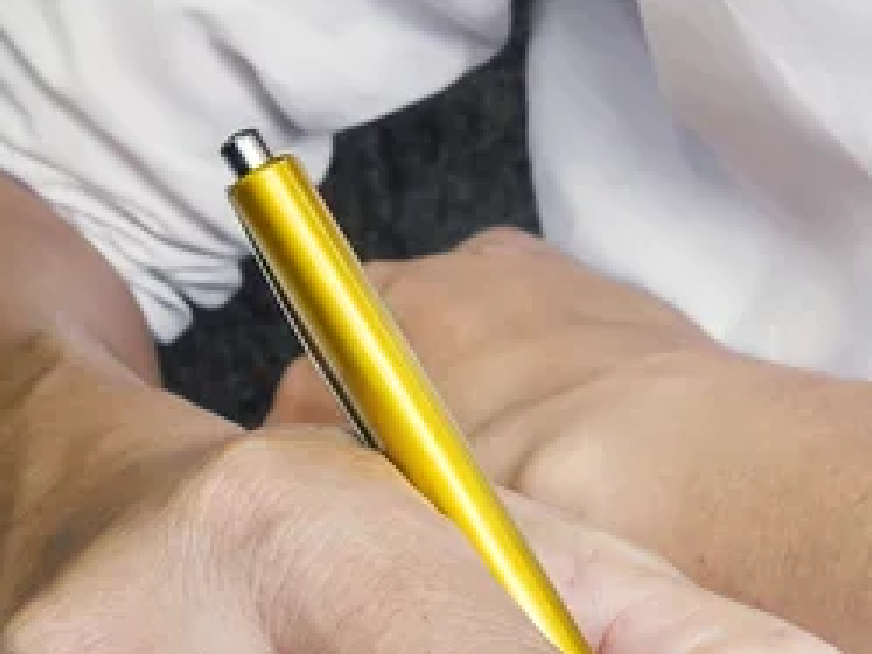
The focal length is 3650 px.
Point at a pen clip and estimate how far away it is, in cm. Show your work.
Pixel: (313, 351)
Edges: (246, 236), (372, 449)
Span in the image = √((372 − 246)² + (449 − 236)²) = 247 px
True span ≈ 3.0 cm
Depth = focal length × true span ÷ span in the image = 3650 × 3.0 ÷ 247 = 44.3 cm
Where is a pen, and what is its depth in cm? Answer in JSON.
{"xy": [407, 414], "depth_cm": 44.1}
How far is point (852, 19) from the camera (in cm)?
57.5
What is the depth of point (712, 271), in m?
0.633
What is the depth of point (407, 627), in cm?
40.6
